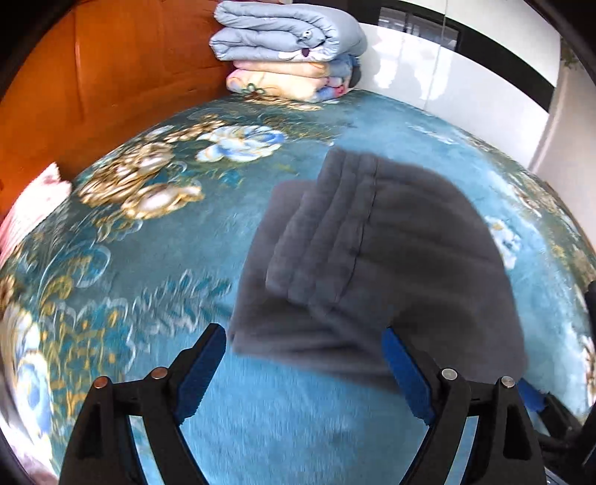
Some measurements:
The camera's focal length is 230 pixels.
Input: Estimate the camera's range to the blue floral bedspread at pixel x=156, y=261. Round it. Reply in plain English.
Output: Somewhere near 19cm.
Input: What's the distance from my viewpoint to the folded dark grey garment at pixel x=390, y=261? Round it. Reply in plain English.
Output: Estimated at 12cm.
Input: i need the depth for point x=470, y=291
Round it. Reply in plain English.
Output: Looks like 12cm.
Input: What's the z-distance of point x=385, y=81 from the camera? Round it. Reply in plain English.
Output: I'd say 109cm.
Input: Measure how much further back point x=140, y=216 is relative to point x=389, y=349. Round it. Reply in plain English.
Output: About 14cm further away.
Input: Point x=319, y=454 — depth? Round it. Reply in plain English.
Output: Depth: 10cm.
